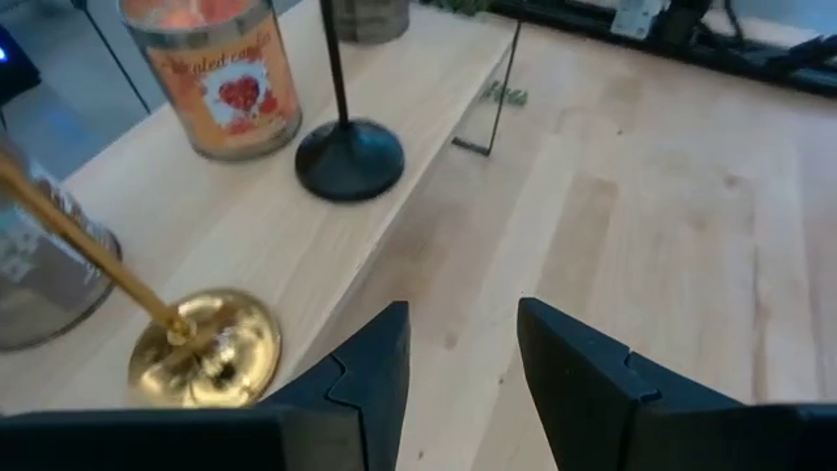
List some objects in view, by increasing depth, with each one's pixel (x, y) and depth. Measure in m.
gold candlestick holder: [212, 347]; 0.180 m
orange scented candle jar: [222, 66]; 0.217 m
wooden shelf: [183, 221]; 0.242 m
black candlestick holder: [345, 158]; 0.249 m

